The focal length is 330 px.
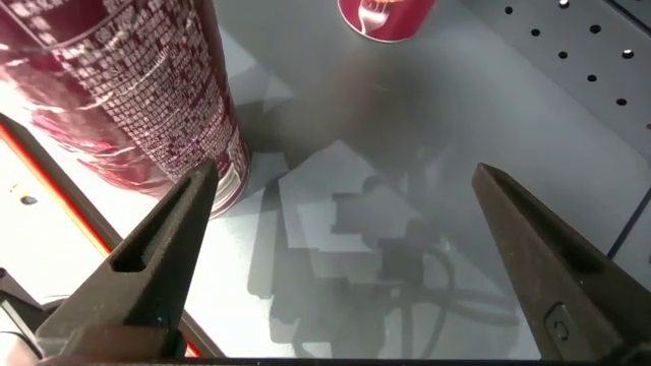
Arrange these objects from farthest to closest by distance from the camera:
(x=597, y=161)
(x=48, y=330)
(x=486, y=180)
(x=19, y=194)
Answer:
(x=597, y=161)
(x=19, y=194)
(x=486, y=180)
(x=48, y=330)

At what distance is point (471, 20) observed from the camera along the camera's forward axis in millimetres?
266

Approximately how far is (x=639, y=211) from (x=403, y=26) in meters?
0.207

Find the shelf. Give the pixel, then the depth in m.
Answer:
(407, 224), 0.206 m

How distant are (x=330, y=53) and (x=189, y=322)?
0.195 meters

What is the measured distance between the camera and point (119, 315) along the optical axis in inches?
2.53

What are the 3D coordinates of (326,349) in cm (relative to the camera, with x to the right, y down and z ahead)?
(0.1, 8.9, 17.8)

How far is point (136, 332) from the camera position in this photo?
0.201 feet

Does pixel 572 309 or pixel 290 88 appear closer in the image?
pixel 572 309

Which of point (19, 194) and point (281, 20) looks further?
point (281, 20)

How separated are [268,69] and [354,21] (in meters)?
0.069

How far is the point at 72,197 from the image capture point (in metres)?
0.189

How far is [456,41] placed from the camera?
0.257m

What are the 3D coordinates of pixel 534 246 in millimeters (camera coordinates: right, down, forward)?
(55, 17, 86)

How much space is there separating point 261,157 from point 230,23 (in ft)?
0.340

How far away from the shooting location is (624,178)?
0.235m

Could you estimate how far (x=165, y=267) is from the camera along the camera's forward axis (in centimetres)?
8.0

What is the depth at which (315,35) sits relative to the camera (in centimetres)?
24.2
